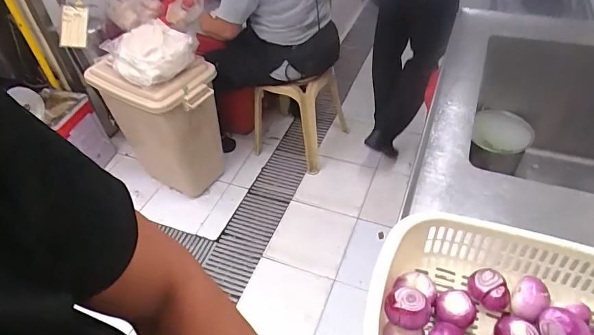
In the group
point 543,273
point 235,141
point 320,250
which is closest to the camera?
point 543,273

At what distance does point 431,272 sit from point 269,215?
1.222 metres

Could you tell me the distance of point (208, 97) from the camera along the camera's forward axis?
4.878ft

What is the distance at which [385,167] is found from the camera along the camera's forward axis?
1863 millimetres

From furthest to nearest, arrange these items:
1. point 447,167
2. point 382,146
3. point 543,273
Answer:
point 382,146 > point 447,167 > point 543,273

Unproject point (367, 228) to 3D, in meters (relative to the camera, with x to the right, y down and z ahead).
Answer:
(0.283, 0.242, 1.661)

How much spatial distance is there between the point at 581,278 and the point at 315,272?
1.080m

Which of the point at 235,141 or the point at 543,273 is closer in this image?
the point at 543,273

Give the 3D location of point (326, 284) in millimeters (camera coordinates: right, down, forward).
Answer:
(106, 425, 1518)

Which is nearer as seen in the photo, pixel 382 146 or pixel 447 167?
pixel 447 167

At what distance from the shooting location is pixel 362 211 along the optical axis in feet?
5.635

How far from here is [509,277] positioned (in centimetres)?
59.4

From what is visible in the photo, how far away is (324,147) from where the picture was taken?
6.353 feet

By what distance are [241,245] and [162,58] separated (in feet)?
2.525

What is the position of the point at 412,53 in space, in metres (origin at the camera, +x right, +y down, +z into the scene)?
(0.473, -0.465, 1.708)

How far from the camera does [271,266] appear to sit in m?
1.604

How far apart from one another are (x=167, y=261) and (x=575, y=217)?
60.3 centimetres

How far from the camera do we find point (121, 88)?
4.769ft

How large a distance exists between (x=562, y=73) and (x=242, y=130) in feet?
4.328

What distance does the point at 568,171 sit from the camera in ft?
3.904

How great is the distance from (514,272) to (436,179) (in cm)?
20.1

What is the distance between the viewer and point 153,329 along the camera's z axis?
345 mm

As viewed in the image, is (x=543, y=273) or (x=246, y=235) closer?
(x=543, y=273)
